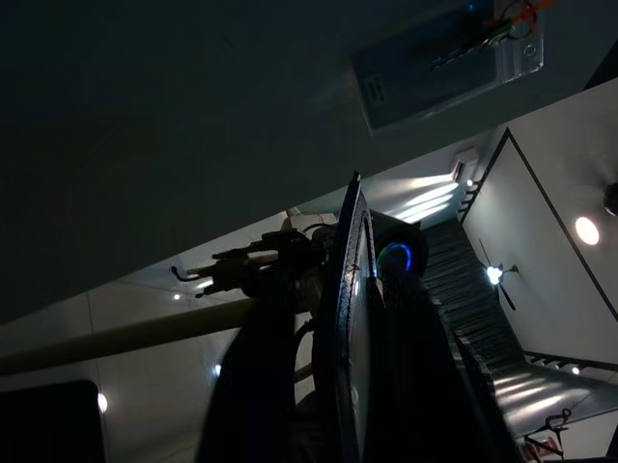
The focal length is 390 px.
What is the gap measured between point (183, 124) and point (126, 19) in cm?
7.6

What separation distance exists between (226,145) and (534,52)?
20.8cm

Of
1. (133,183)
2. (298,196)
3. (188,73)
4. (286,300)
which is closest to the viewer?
(286,300)

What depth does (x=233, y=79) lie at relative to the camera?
21.7cm

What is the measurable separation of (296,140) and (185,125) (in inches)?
3.38

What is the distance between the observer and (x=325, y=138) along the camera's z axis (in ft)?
0.99

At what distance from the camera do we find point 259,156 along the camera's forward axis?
0.974 feet

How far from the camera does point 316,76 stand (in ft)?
0.78

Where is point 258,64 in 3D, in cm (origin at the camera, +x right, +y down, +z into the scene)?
(-3.0, -9.5, 21.3)

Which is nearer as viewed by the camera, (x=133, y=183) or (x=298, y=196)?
(x=133, y=183)

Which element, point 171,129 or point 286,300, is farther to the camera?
point 171,129

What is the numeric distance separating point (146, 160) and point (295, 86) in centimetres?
11.2

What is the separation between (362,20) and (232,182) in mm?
164

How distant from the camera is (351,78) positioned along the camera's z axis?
0.25 metres

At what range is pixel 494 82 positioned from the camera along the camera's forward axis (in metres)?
0.25

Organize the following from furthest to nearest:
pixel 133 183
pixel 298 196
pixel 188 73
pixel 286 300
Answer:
pixel 298 196 → pixel 133 183 → pixel 188 73 → pixel 286 300

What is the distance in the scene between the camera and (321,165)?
1.113 ft

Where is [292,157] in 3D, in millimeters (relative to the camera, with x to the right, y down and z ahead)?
(-16, -62, 313)

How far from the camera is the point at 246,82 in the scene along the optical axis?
0.22 m

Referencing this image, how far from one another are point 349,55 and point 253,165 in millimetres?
116

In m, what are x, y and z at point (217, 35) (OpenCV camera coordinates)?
(-0.046, -0.098, 0.188)

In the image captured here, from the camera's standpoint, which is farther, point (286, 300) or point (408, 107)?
point (408, 107)

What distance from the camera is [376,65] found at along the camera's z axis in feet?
0.75
